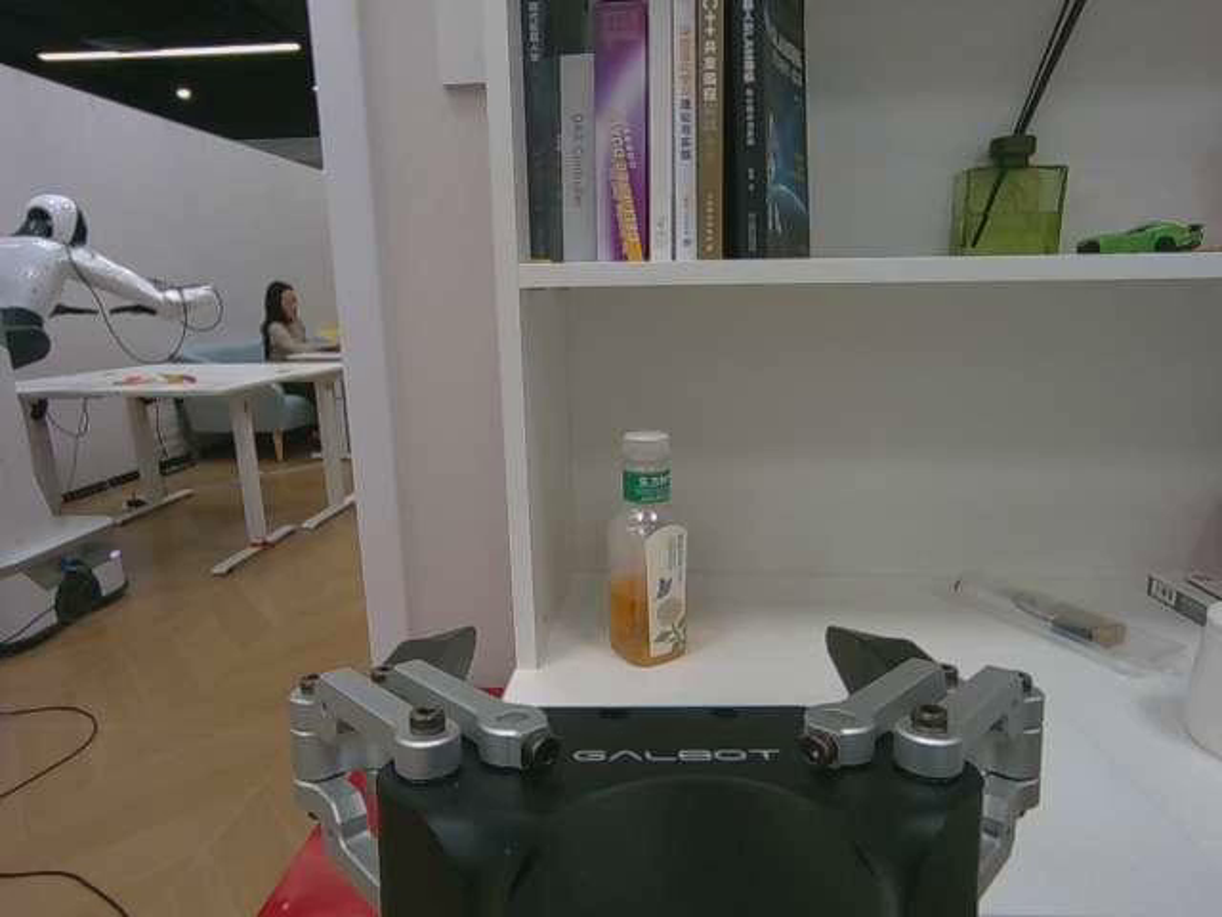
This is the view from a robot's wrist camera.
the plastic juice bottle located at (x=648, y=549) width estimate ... 7 cm.
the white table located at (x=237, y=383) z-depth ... 309 cm.
